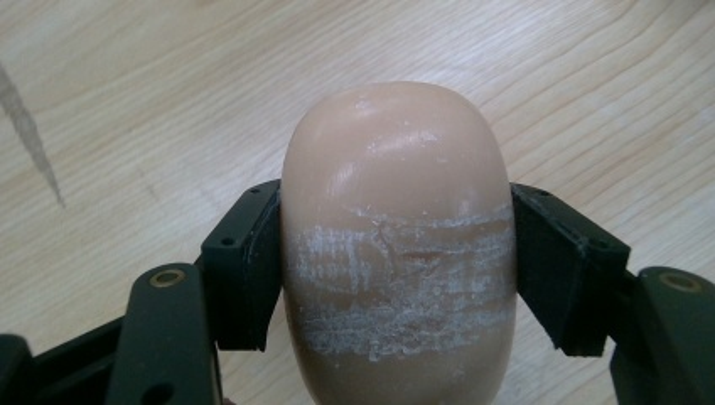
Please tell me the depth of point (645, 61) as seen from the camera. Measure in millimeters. Looks like 140 mm.
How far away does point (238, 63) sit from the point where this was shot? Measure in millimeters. Depth: 146 mm.
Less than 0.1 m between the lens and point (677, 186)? no
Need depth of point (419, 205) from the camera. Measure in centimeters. Approximately 6.8 cm.
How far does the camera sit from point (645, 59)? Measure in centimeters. It's roughly 14.0 cm from the lens.
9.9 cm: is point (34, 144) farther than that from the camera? yes
